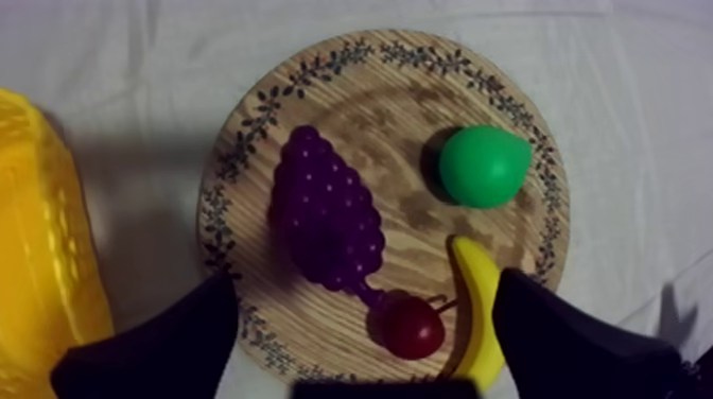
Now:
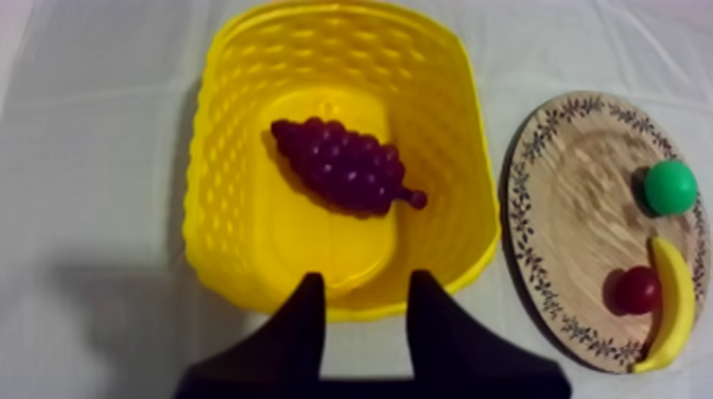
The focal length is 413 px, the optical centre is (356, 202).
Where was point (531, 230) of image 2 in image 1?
[236, 274]
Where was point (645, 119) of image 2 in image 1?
[454, 53]
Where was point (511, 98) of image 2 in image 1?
[212, 83]
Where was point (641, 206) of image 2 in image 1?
[436, 192]
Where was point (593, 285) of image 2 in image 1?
[349, 318]
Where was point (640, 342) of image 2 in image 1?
[433, 374]
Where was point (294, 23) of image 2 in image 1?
out of view
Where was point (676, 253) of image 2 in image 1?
[486, 264]
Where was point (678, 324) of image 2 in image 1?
[482, 362]
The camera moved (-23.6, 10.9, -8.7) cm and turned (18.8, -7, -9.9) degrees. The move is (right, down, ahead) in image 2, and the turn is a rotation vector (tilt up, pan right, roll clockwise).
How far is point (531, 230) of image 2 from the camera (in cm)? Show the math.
Same point in image 1: (236, 274)
Lens distortion: too large to triangulate
Estimated depth ≈ 36.3 cm
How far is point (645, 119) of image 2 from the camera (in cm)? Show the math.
Same point in image 1: (454, 53)
Lens distortion: too large to triangulate
Estimated depth ≈ 42.6 cm
